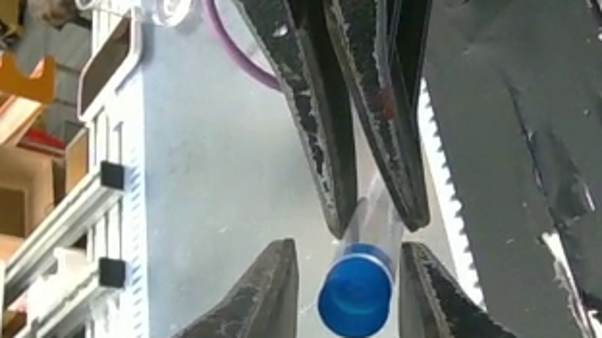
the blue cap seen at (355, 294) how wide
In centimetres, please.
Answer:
1.2 centimetres
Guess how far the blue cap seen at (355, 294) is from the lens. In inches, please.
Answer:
5.1 inches
